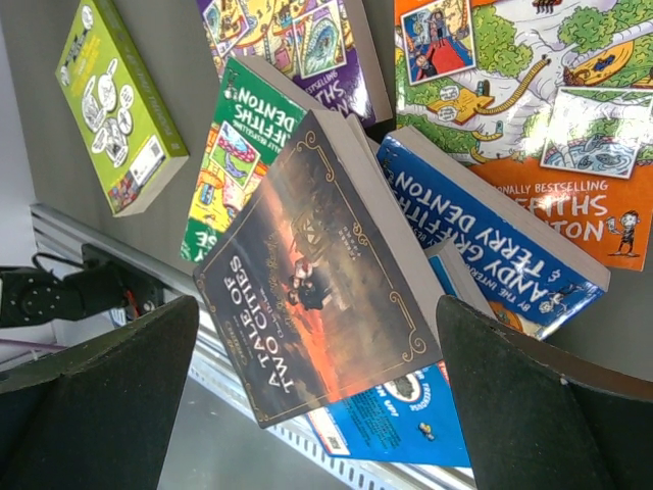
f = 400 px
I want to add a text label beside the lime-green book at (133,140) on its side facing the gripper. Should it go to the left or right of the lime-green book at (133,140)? right
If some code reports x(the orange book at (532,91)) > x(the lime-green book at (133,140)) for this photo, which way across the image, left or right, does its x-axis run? right
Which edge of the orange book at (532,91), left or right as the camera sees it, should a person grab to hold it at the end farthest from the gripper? right
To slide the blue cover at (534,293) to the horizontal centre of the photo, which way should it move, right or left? left
